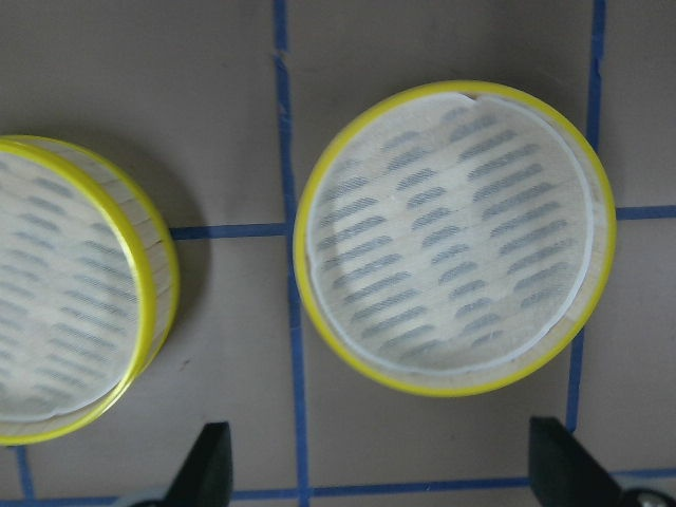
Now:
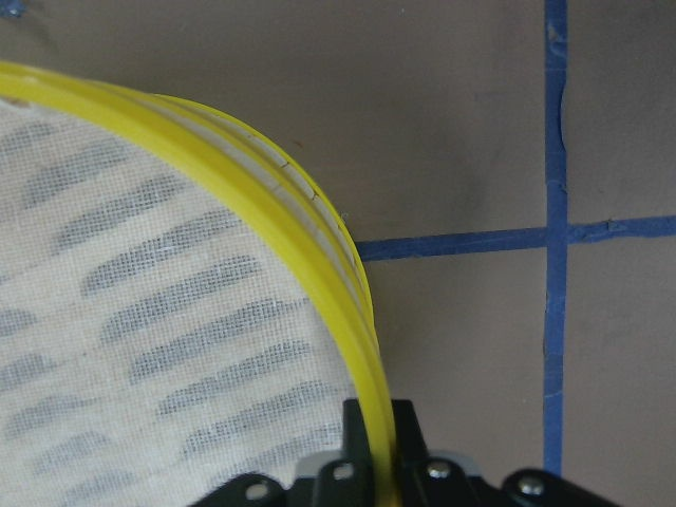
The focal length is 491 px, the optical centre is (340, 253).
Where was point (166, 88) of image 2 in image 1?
[53, 131]
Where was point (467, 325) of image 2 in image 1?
[240, 282]
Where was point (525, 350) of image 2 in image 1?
[277, 299]
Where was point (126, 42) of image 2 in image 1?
[29, 104]
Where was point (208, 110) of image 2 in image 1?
[76, 145]
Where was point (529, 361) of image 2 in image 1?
[280, 306]
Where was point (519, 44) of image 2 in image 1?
[261, 114]
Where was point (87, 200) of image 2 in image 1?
out of view
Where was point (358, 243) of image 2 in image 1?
[170, 228]
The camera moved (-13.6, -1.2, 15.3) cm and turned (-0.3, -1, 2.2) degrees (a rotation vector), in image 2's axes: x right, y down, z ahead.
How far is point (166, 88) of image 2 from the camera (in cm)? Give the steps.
Same point in image 1: (53, 131)
Lens distortion: small
Without the rotation = (53, 131) rotated by (0.3, 1, -2.2) degrees = (60, 140)
Shift in x = 60 - 166 = -106 px
Pixels from centre = 60 - 340 = -280 px
Depth = (focal length × move right - pixels from centre × move ahead) / shift = (491 × (-13.6) - (-280) × 15.3) / (-106) = (-6677.6 - (-4284)) / (-106) = -2393.6 / (-106) = 22.6 cm
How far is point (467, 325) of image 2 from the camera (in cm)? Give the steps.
Same point in image 1: (240, 282)
Lens distortion: small
Without the rotation = (240, 282) rotated by (0.3, 1, -2.2) degrees = (250, 283)
Shift in x = 250 - 467 = -217 px
Pixels from centre = 250 - 340 = -90 px
Depth = (focal length × move right - pixels from centre × move ahead) / shift = (491 × (-13.6) - (-90) × 15.3) / (-217) = (-6677.6 - (-1377)) / (-217) = -5300.6 / (-217) = 24.4 cm
